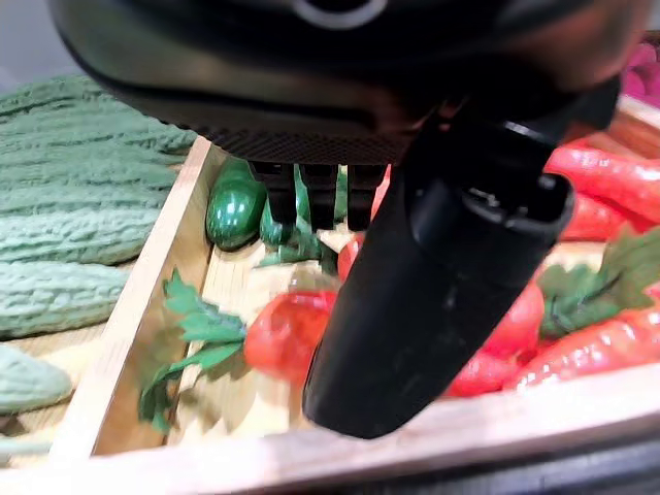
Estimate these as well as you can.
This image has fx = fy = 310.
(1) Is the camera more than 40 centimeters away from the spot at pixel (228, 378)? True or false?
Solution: False.
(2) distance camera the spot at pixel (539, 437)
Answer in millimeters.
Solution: 98 millimeters.
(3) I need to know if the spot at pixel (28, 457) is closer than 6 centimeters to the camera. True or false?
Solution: False.
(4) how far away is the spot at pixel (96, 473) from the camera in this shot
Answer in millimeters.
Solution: 106 millimeters.
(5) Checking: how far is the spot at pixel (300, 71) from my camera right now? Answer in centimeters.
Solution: 4.2 centimeters.
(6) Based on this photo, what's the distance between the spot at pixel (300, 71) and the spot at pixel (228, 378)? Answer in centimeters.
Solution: 15.6 centimeters.
